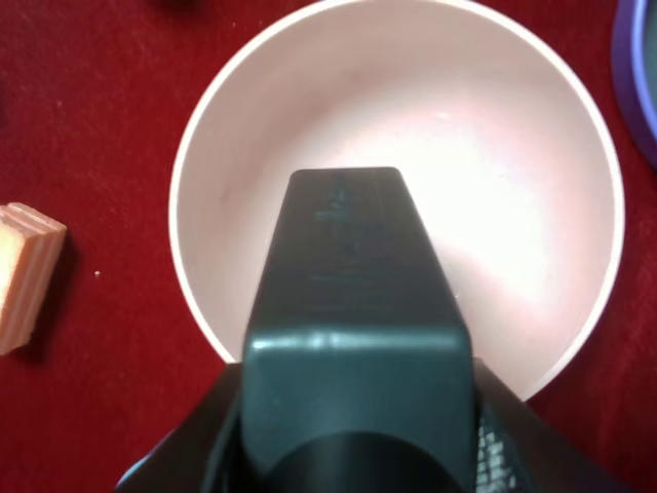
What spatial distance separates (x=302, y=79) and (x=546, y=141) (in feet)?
0.308

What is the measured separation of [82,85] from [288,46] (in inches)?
4.83

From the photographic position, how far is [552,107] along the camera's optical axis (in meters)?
0.217

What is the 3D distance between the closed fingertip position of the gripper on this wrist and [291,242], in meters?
0.033

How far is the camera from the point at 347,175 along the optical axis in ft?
0.575

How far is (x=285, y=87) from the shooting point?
23.9 cm

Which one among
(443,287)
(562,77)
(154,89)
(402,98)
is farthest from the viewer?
(154,89)

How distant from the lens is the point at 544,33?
263 mm

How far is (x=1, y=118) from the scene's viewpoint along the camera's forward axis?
298 millimetres

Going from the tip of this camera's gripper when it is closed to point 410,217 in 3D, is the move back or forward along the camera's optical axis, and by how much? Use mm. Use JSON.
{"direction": "forward", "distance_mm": 21}

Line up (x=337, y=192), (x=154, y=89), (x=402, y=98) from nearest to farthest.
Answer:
(x=337, y=192) → (x=402, y=98) → (x=154, y=89)

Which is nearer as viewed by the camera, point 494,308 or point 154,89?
point 494,308

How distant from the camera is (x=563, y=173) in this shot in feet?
0.751

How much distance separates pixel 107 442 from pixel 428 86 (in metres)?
0.233

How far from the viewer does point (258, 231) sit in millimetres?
265

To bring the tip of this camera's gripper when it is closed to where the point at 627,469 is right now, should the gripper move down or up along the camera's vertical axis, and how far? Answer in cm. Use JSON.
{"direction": "down", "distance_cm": 7.2}

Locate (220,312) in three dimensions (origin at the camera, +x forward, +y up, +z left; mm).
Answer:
(230, -24, 41)

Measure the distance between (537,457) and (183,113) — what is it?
238mm

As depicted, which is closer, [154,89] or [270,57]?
[270,57]

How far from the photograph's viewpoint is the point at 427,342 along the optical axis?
9.4 cm

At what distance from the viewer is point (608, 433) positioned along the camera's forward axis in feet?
0.944

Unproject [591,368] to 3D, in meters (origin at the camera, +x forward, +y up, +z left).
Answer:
(0.283, -0.055, -0.117)

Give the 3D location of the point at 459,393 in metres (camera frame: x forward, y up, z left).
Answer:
(0.095, -0.022, -0.019)

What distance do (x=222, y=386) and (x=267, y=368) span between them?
0.075 feet

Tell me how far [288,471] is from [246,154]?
17.2 centimetres

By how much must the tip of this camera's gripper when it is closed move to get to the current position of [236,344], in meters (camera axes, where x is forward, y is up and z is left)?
(0.108, -0.006, 0.037)

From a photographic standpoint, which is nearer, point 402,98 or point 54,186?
point 402,98
